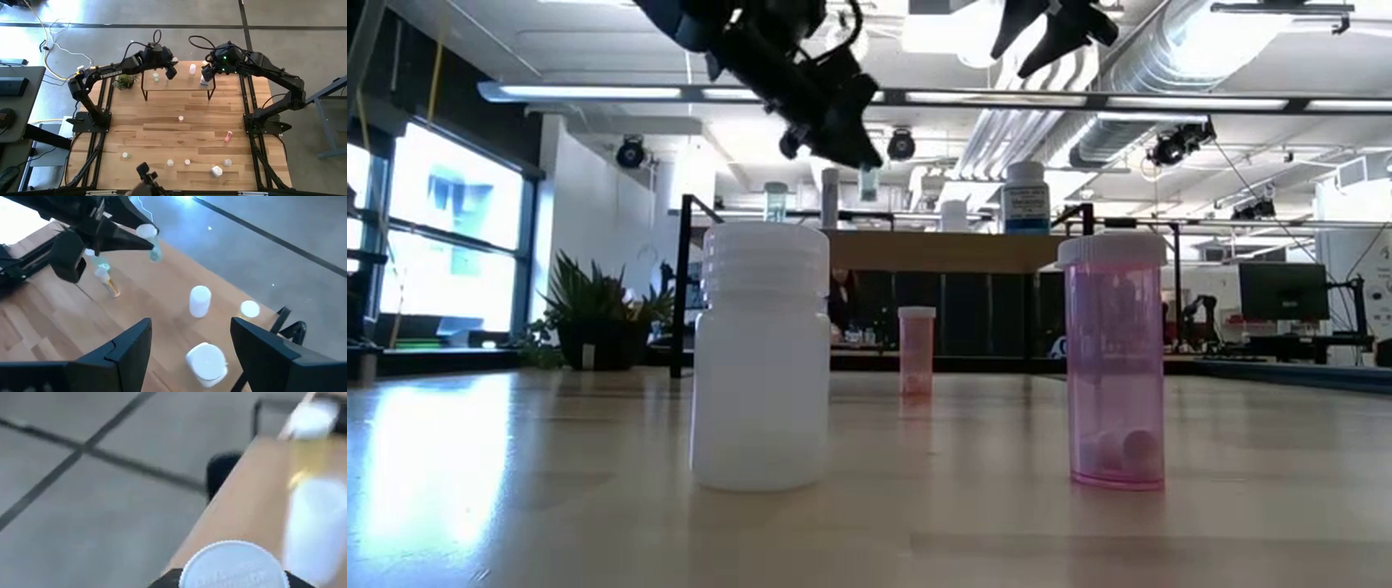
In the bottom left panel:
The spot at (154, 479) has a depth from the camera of 1.77 meters.
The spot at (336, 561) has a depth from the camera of 0.21 meters.
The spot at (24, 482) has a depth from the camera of 1.91 meters.
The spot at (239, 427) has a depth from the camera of 1.96 meters.
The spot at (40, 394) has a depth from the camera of 2.50 meters.
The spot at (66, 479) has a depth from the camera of 1.87 meters.
